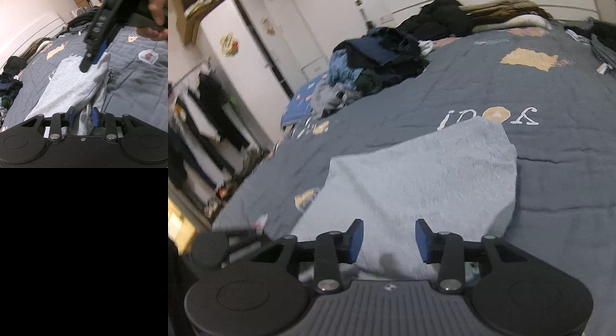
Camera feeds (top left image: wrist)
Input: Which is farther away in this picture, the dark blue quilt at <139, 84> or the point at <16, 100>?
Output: the point at <16, 100>
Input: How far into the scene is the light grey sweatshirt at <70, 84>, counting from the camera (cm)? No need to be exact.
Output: 27 cm
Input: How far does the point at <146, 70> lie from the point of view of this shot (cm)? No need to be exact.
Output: 21 cm
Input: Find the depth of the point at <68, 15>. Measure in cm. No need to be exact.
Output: 162 cm
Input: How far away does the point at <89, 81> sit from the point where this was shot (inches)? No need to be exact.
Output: 9 in
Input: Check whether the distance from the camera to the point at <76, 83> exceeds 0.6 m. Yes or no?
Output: no
